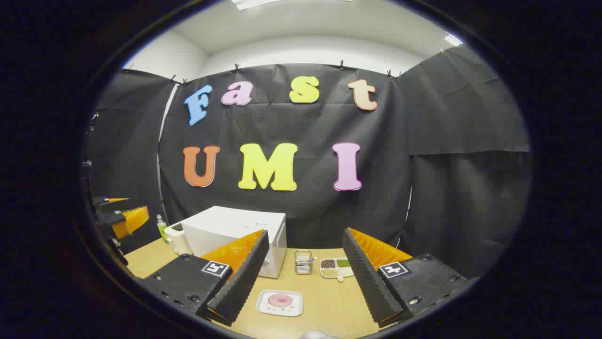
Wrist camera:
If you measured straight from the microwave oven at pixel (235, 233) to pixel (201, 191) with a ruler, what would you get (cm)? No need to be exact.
About 60 centimeters.

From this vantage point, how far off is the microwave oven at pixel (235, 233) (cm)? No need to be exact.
Somewhere near 47 centimeters.

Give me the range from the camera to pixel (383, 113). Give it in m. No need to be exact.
I'd estimate 0.80 meters.

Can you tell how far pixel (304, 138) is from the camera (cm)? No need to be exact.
Roughly 87 centimeters from the viewpoint.

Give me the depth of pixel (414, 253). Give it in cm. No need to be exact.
Around 62 centimeters.

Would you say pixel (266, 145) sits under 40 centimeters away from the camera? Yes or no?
No.

